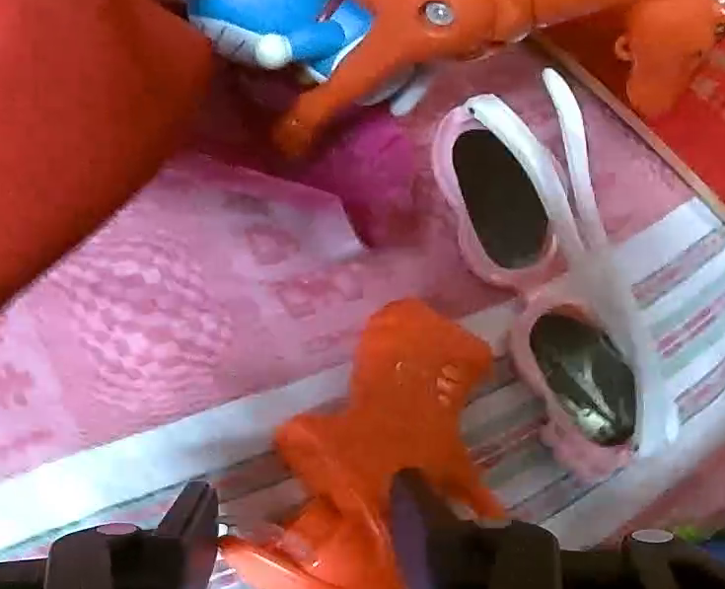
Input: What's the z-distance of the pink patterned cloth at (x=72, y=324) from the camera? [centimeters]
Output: about 18.9 cm
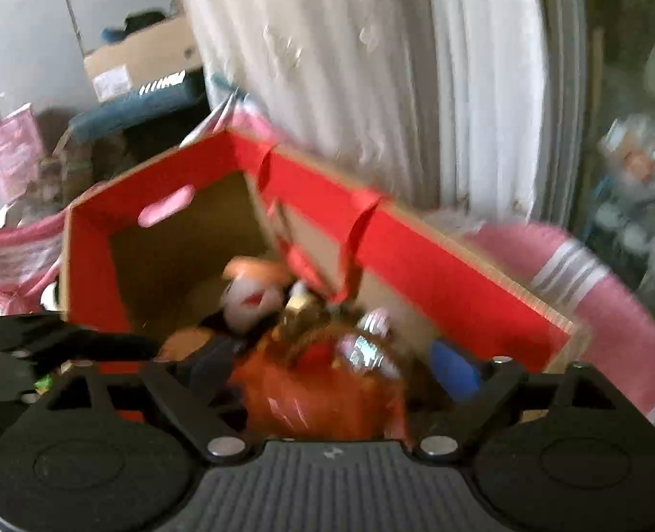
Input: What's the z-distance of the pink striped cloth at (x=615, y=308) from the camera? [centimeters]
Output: about 33.8 cm
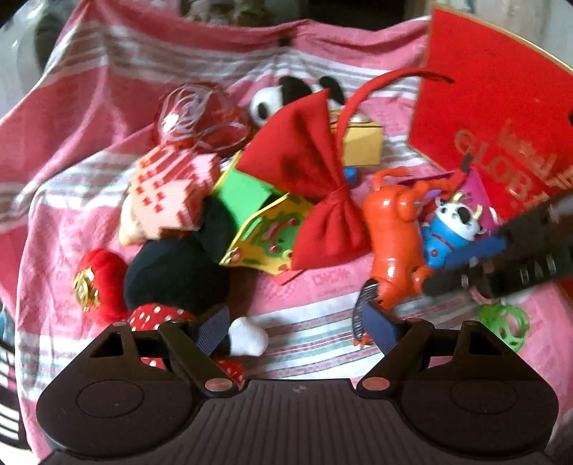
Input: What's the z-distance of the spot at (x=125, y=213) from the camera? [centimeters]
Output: about 22.8 cm
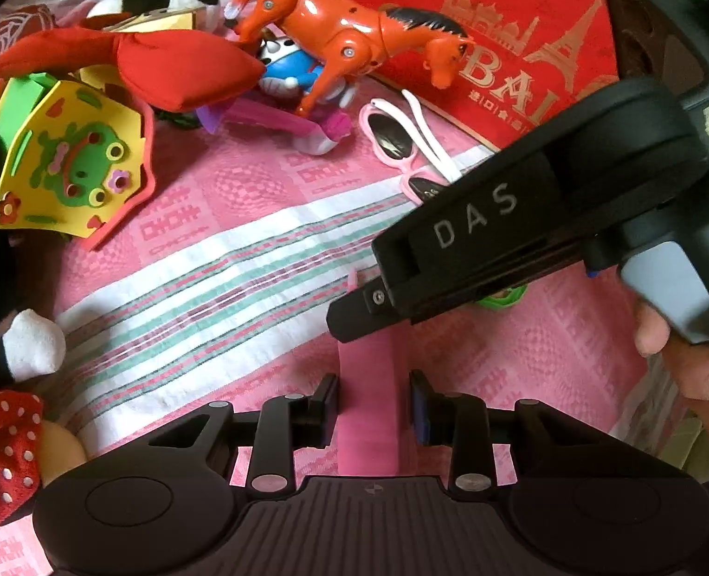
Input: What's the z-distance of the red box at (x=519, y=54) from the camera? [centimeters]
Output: about 21.9 cm
